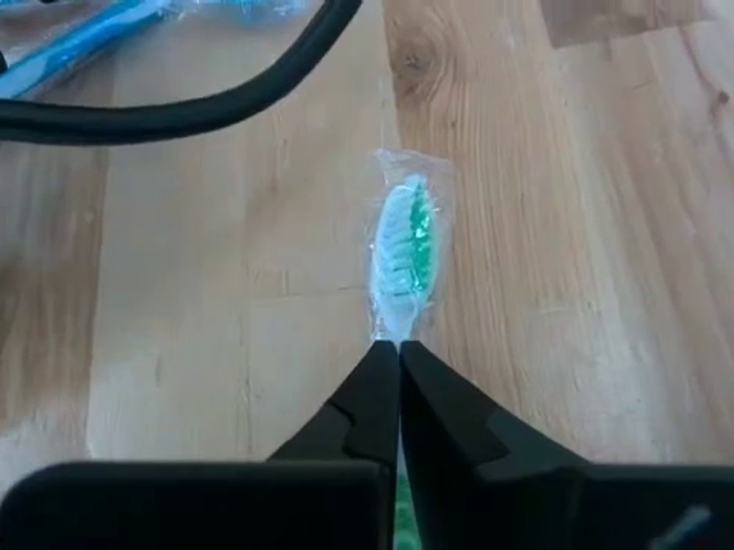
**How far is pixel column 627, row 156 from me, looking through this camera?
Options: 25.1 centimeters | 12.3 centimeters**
12.3 centimeters

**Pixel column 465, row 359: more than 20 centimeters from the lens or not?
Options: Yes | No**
No

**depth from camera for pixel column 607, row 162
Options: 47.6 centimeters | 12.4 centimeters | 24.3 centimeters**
12.4 centimeters

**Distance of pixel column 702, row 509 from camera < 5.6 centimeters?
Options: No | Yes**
Yes

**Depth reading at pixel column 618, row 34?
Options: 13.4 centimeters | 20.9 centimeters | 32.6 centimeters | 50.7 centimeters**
13.4 centimeters

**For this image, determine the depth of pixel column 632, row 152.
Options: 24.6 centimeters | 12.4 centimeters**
12.4 centimeters

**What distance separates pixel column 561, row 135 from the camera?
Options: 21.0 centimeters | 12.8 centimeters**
12.8 centimeters

